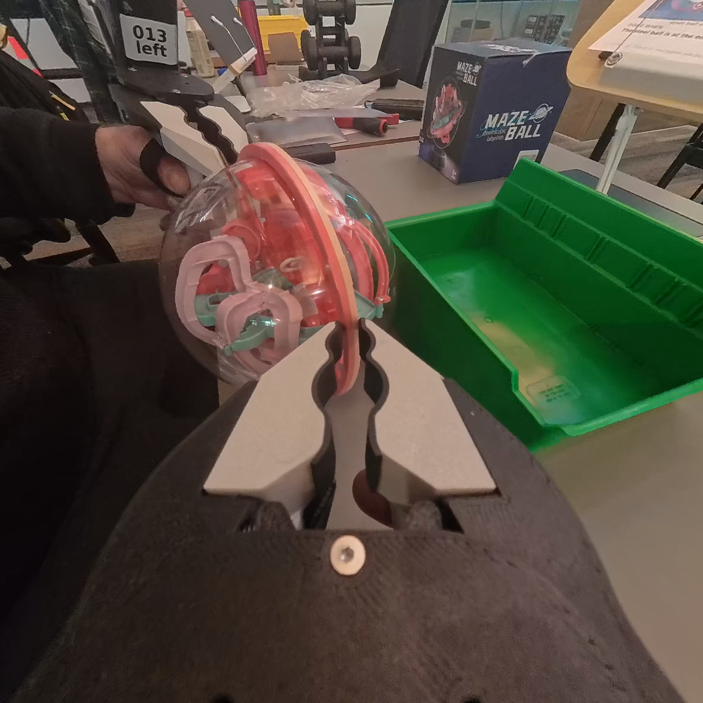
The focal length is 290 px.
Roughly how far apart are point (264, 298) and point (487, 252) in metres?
0.350

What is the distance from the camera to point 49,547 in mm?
193

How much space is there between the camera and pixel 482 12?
388.3cm

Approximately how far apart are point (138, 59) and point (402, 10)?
1729 mm

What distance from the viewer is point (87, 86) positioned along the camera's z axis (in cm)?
153.3

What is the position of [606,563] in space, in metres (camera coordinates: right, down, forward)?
(0.155, 0.129, 0.180)

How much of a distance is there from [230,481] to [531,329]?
322mm

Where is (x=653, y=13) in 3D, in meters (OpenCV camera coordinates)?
(0.294, -0.329, 0.287)

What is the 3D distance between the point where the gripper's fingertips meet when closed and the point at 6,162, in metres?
0.372

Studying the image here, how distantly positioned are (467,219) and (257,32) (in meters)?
1.401

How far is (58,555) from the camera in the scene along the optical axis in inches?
7.45

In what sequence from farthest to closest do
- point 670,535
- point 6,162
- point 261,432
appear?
point 6,162 > point 670,535 > point 261,432

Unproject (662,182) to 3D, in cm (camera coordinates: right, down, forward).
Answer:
(169.5, -91.8, 160.5)

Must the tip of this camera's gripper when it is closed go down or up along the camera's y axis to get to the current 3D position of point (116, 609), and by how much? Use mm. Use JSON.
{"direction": "down", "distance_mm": 55}

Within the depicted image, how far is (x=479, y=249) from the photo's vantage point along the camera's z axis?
39.5 centimetres

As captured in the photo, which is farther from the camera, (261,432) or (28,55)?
(28,55)

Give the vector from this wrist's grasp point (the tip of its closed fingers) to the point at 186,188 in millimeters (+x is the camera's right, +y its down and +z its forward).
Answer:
(-139, -122, 95)

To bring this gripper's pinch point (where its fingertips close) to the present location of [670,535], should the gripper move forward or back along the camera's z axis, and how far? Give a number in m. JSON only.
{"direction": "forward", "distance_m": 0.036}

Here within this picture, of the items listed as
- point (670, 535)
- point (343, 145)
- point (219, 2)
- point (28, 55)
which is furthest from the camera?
point (28, 55)

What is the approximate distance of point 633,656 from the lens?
0.139 ft

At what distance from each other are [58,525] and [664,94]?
1.984ft

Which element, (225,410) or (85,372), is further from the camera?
(85,372)

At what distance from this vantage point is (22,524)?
196mm

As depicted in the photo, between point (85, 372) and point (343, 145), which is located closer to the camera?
point (85, 372)

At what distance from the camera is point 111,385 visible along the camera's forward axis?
0.269m

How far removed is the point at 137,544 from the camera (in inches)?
2.13

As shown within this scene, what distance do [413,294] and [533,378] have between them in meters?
0.139
